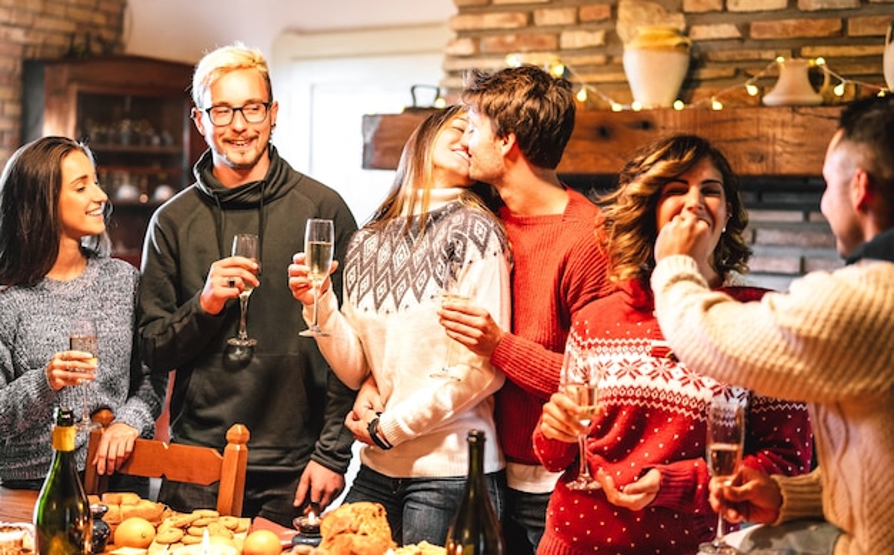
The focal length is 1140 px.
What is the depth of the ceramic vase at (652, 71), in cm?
450.8
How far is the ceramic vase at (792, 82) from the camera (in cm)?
425.8
